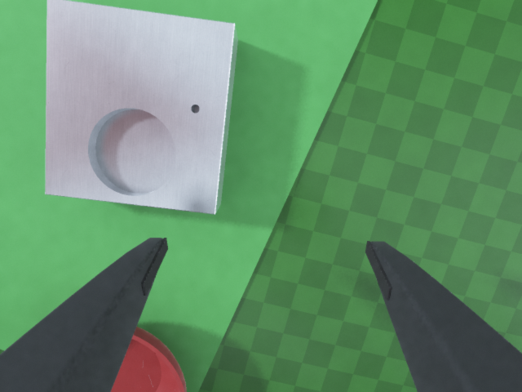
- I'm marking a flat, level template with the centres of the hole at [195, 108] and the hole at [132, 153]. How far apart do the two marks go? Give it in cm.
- roughly 4 centimeters
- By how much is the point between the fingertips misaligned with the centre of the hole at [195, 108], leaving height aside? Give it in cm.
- roughly 7 centimeters
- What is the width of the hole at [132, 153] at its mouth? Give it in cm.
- roughly 5 centimeters
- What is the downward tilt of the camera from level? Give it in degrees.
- roughly 80°
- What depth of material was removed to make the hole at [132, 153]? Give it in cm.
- roughly 1 centimeter
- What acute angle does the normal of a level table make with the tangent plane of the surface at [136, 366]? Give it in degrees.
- roughly 90°
